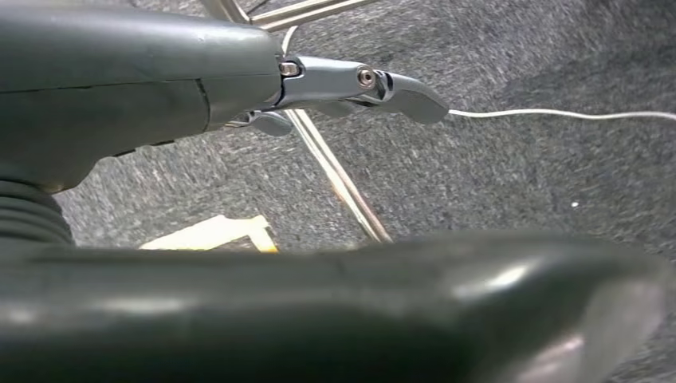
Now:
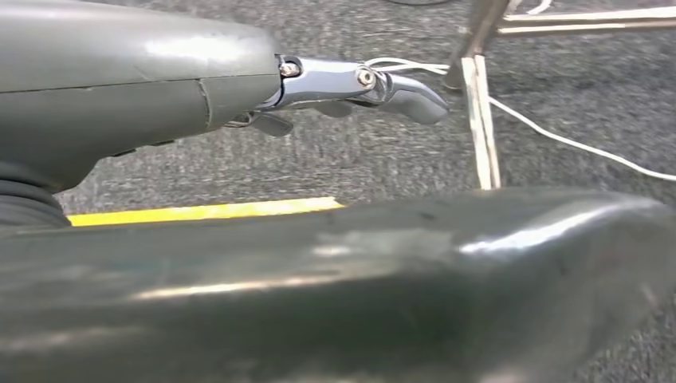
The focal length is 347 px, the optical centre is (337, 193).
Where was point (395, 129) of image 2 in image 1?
[248, 139]
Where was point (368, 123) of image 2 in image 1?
[222, 140]
